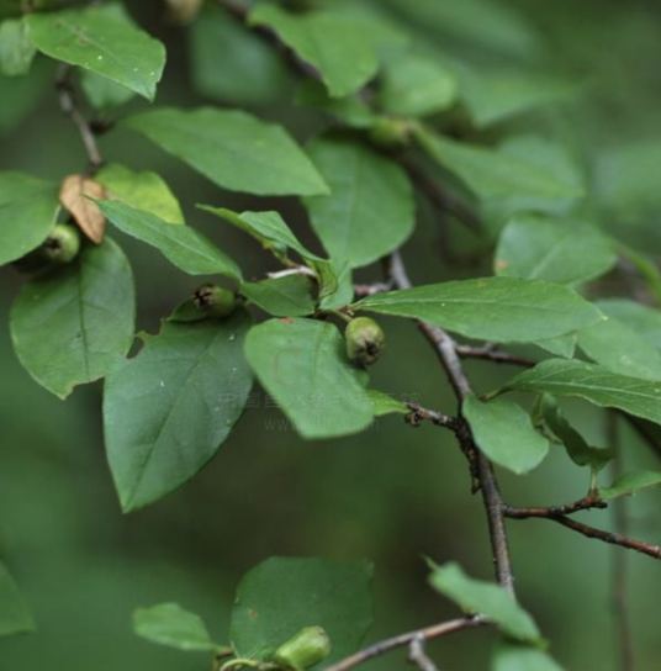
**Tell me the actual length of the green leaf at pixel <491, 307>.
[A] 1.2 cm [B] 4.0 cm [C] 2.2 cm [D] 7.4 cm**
B

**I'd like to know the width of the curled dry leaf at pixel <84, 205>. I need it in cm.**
0.8 cm

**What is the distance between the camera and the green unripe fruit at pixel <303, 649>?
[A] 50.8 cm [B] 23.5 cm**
B

